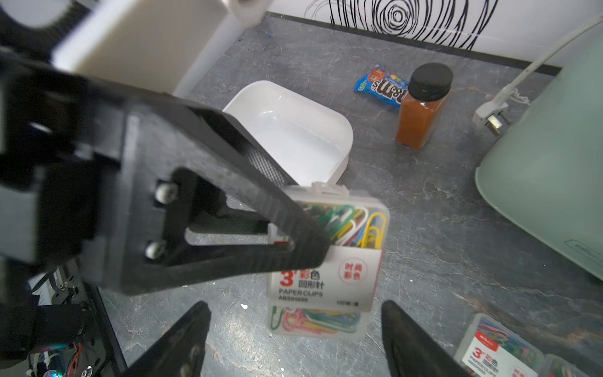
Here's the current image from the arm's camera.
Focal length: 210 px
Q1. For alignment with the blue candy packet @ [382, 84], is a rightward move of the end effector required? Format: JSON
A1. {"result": true}

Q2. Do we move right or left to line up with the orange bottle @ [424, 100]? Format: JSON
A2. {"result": "right"}

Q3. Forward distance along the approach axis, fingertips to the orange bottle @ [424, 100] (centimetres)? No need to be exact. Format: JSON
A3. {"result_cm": 20}

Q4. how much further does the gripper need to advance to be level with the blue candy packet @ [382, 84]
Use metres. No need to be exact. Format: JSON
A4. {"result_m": 0.33}

